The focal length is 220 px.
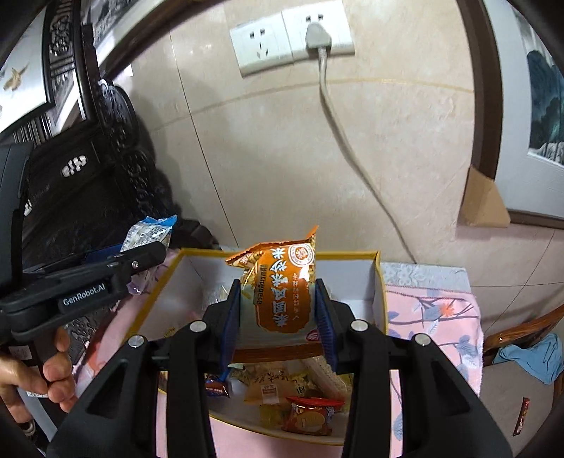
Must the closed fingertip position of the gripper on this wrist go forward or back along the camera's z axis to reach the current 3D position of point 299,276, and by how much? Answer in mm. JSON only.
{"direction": "back", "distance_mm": 19}

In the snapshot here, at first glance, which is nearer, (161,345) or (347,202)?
(161,345)

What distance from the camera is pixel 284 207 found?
405 mm

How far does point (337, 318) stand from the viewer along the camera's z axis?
8.3cm

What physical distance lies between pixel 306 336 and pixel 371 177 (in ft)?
0.91

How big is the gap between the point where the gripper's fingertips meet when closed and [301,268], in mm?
26

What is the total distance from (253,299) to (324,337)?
0.04 metres

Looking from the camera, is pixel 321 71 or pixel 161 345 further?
pixel 321 71

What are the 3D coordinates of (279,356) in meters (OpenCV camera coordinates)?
(0.000, 0.067, 0.102)

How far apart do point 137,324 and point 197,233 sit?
23.1 cm

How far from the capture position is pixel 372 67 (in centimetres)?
20.4

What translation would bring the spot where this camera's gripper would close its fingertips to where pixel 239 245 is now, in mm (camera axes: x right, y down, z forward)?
(-102, 0, 398)

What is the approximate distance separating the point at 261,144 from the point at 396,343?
338mm

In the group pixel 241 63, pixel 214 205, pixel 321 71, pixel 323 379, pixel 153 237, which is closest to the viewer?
pixel 153 237

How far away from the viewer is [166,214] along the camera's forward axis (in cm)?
42.1

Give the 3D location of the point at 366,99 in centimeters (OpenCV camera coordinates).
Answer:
(11.7, -17.7, 23.7)

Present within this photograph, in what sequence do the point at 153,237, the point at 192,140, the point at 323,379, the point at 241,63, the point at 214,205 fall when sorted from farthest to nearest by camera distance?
1. the point at 214,205
2. the point at 192,140
3. the point at 241,63
4. the point at 323,379
5. the point at 153,237

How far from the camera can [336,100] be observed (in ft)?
0.83

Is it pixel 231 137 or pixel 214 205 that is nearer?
pixel 231 137

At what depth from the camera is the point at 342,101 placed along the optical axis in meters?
0.25

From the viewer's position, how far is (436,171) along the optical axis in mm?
255

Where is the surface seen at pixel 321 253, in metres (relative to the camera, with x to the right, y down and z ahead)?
(0.055, 0.030, 0.283)

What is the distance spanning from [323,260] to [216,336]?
22.9 cm

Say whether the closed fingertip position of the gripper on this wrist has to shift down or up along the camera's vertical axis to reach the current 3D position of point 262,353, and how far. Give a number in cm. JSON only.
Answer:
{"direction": "down", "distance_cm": 2.9}

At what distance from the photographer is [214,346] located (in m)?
0.07

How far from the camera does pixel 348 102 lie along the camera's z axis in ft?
0.82

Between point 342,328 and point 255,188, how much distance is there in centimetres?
35.3
